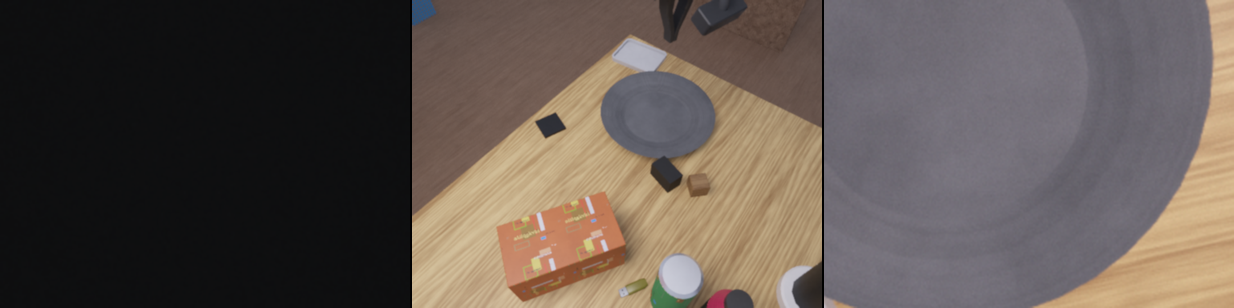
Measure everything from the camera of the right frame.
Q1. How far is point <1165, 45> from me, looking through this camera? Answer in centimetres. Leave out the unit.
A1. 27.0

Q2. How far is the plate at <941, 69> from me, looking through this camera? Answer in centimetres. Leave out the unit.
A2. 27.3

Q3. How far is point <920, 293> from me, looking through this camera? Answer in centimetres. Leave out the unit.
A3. 30.1

